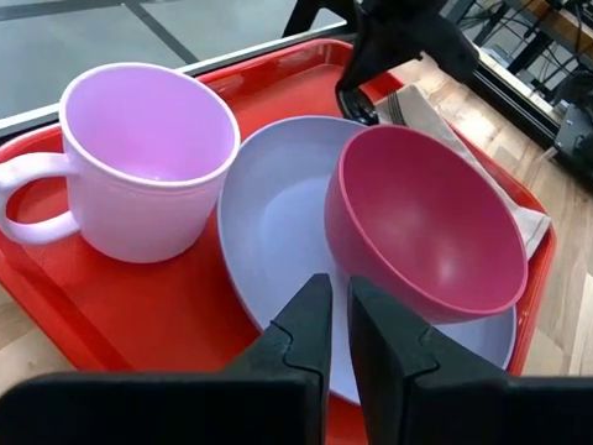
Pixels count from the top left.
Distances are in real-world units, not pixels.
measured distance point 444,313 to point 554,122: 559 millimetres
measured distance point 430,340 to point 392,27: 356 millimetres
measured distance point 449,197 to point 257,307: 178 millimetres
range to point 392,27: 359 millimetres
